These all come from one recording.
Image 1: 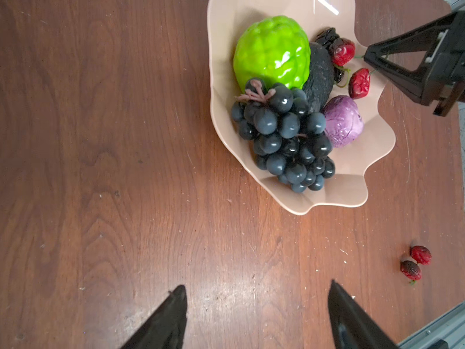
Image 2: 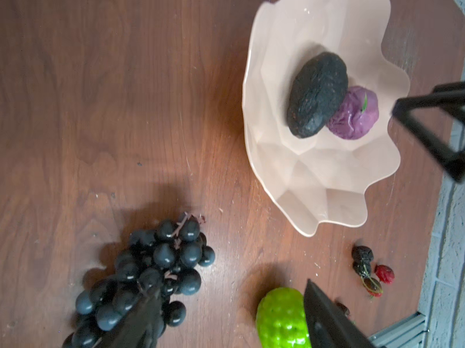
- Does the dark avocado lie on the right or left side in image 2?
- right
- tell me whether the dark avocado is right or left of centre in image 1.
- right
